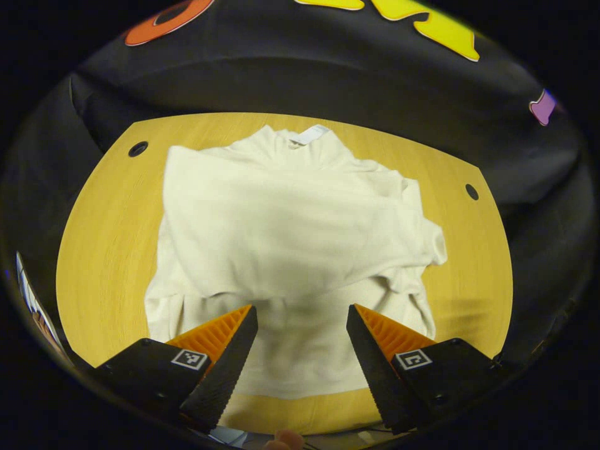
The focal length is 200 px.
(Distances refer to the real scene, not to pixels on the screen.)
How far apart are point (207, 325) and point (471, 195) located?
1.872 ft

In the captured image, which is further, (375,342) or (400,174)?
(400,174)

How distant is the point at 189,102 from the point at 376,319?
0.563 m

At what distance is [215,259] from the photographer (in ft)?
0.812

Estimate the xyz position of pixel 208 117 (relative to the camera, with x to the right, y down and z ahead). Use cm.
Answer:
(-22.6, -29.9, 38.7)

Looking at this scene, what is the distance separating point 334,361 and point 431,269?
215 millimetres

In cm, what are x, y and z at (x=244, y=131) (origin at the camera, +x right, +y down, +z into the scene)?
(-12.0, -22.6, 37.1)

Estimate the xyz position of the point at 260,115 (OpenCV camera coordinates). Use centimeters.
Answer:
(-9.0, -27.9, 38.3)

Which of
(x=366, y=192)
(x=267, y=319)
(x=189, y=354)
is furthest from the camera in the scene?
(x=366, y=192)

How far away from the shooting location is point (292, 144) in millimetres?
359

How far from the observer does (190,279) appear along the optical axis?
22.7 centimetres

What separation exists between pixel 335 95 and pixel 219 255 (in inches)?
15.51

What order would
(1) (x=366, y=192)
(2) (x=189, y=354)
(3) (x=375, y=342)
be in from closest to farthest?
(2) (x=189, y=354), (3) (x=375, y=342), (1) (x=366, y=192)

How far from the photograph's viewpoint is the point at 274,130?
37.4cm

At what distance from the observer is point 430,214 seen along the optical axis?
0.315 metres

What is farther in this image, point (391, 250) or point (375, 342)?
point (391, 250)

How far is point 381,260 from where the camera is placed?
0.824ft

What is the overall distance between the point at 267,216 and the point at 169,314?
211mm

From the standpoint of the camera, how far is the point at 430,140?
38.6 centimetres

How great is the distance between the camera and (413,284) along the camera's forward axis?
22.5 cm

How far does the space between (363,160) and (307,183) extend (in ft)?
0.435

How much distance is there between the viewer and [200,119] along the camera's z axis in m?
0.387

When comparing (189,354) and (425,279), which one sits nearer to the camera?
(189,354)
